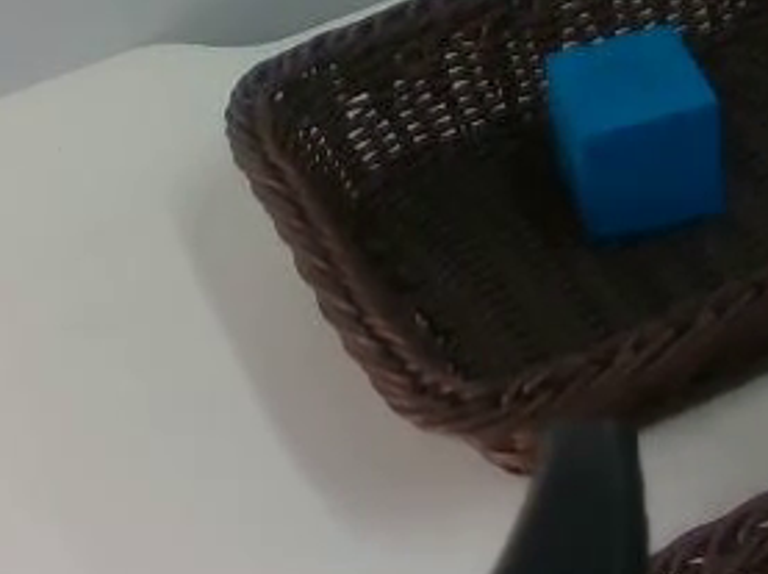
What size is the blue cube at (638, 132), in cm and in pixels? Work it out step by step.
Actual span ≈ 7.1 cm
Endpoints: (615, 34), (661, 231)
Apparent span = √((661 - 615)² + (231 - 34)²) = 202 px
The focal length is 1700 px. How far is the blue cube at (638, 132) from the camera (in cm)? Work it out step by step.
Depth = focal length × actual span / apparent span = 1700 × 7.1 / 202 = 59.8 cm
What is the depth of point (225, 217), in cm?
65.1
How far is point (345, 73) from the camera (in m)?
0.61
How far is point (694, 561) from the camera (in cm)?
45.3
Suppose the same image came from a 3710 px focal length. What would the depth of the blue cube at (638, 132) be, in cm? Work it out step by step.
Depth = focal length × actual span / apparent span = 3710 × 7.1 / 202 = 130.4 cm
